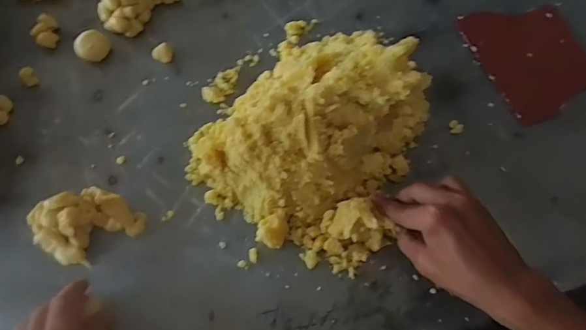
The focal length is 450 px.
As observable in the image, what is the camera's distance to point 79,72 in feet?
1.86

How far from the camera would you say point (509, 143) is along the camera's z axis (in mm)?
499

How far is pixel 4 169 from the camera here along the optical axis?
50.0cm

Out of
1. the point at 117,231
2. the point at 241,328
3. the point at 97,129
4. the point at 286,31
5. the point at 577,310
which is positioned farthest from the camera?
the point at 286,31

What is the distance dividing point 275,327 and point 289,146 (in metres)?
0.17

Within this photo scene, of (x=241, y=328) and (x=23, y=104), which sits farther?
(x=23, y=104)

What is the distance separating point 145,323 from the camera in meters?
0.41

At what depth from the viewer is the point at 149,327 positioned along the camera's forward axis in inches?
16.28

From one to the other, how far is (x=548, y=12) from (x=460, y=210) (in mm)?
381

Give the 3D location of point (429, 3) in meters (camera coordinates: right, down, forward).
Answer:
(0.185, -0.220, 0.611)

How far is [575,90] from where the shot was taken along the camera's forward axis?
21.47 inches

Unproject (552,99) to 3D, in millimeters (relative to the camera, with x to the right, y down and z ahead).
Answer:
(332, -84, 574)

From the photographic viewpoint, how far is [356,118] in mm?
429

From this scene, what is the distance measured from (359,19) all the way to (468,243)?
0.36 m

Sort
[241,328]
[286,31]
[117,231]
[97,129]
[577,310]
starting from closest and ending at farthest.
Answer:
[577,310] < [241,328] < [117,231] < [97,129] < [286,31]

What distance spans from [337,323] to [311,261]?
6.2cm

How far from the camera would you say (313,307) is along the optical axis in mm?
423

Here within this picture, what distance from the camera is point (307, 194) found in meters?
0.46

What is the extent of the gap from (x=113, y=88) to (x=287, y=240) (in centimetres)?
29.3

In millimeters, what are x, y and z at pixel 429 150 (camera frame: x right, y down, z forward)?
(152, -16, 502)

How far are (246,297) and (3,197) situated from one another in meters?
0.29

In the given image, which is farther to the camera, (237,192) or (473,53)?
(473,53)

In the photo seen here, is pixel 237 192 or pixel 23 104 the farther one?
pixel 23 104
